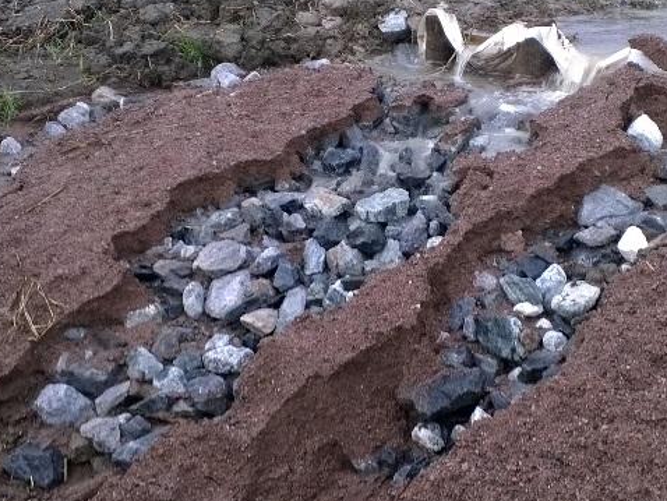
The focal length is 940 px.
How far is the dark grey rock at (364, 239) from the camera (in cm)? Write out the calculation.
Opposite edges: (345, 239), (387, 239)
Physical span ~ 18.7 cm
Apparent span = 387 - 345 = 42 px
Depth = focal length * physical span / apparent span = 940 * 18.7 / 42 = 418.5 cm
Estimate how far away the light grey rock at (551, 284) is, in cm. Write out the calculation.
Opposite edges: (564, 269), (540, 293)
Physical span ~ 13.1 cm
Apparent span = sqrt((564 - 540)**2 + (293 - 269)**2) = 34 px
Depth = focal length * physical span / apparent span = 940 * 13.1 / 34 = 362.2 cm
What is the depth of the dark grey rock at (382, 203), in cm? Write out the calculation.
Opposite edges: (355, 214), (410, 194)
Physical span ~ 27.2 cm
Apparent span = sqrt((410 - 355)**2 + (214 - 194)**2) = 59 px
Depth = focal length * physical span / apparent span = 940 * 27.2 / 59 = 433.4 cm
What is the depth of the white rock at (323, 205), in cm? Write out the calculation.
Opposite edges: (303, 195), (345, 211)
Physical span ~ 22.0 cm
Apparent span = sqrt((345 - 303)**2 + (211 - 195)**2) = 45 px
Depth = focal length * physical span / apparent span = 940 * 22.0 / 45 = 459.6 cm
